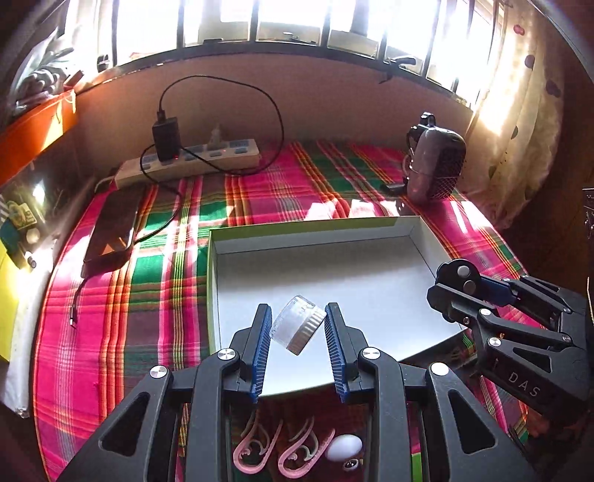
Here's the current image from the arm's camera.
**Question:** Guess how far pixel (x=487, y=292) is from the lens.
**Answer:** 12.8 centimeters.

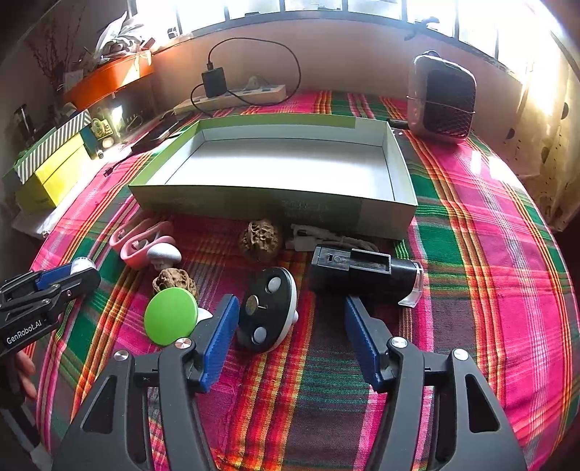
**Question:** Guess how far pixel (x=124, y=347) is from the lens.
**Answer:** 11.0 centimeters.

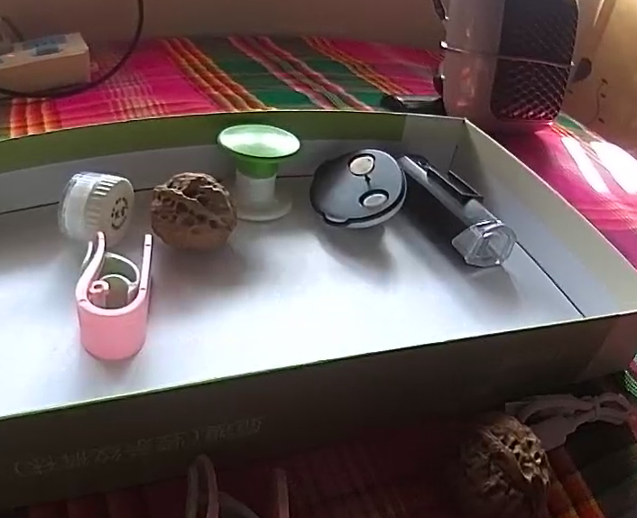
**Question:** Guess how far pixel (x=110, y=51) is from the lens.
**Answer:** 43.5 centimeters.

